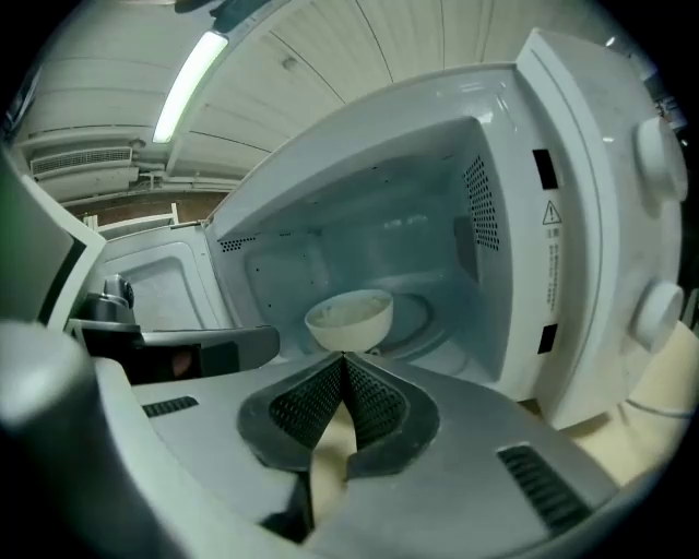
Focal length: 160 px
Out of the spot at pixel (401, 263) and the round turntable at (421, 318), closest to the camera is the round turntable at (421, 318).
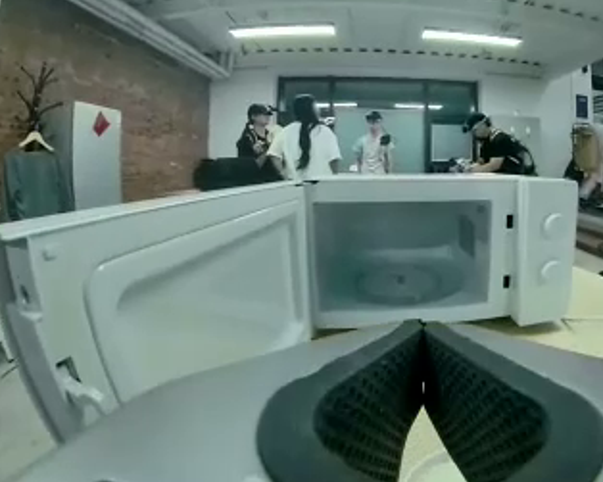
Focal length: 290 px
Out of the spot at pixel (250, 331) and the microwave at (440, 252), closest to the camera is the spot at pixel (250, 331).
